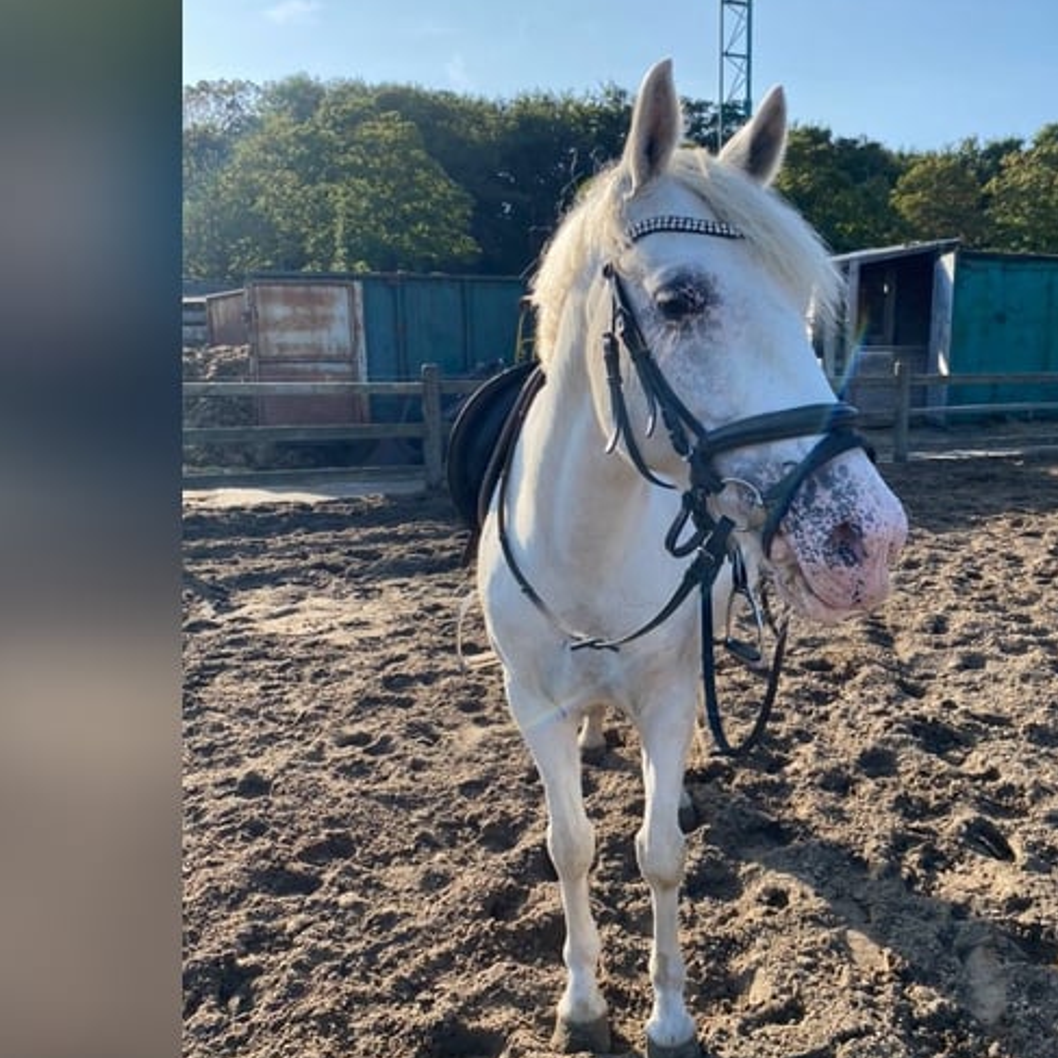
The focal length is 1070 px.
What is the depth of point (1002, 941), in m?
2.30
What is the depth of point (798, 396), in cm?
150.4
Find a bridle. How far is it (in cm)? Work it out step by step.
Location: (704, 481)
Edge pixels: (665, 216), (731, 750)
Size in the image = sqrt((731 - 665)^2 + (750 - 216)^2) = 538 px
Physical size: about 79.3 cm
Depth = focal length * physical size / size in the image = 1070 * 79.3 / 538 = 157.7 cm
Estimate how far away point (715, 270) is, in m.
1.57
